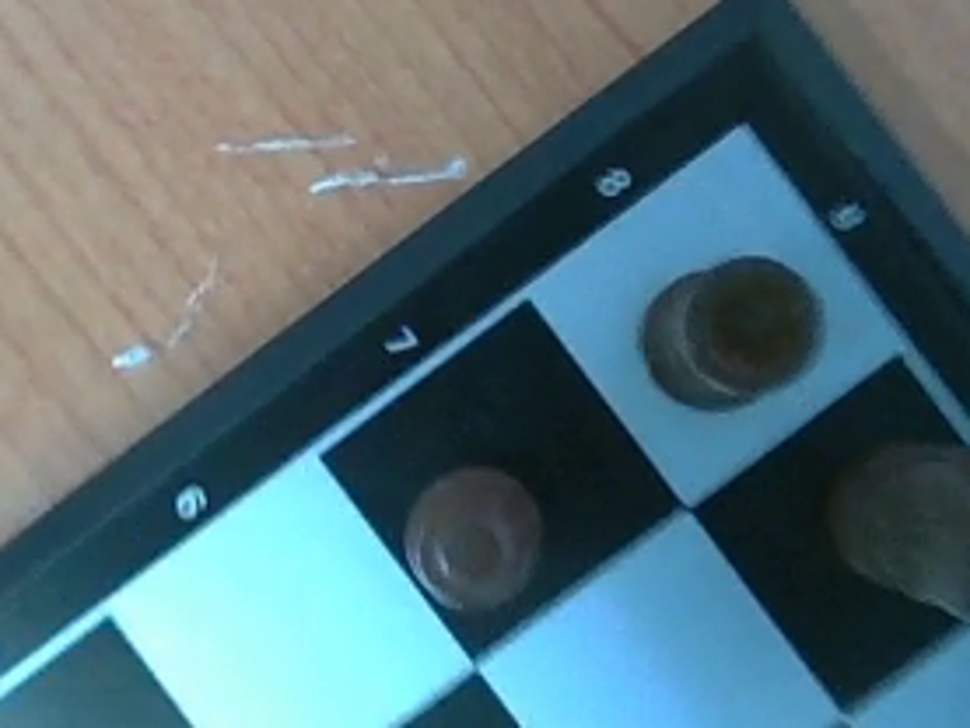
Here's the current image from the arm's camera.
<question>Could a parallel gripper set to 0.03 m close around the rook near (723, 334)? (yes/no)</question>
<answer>yes</answer>
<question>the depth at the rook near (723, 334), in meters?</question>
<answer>around 0.132 m</answer>
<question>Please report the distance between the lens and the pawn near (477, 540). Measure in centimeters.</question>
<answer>around 13.8 cm</answer>
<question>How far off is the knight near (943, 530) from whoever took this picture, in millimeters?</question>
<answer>around 130 mm</answer>
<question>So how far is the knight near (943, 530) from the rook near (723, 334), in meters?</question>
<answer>around 0.028 m</answer>
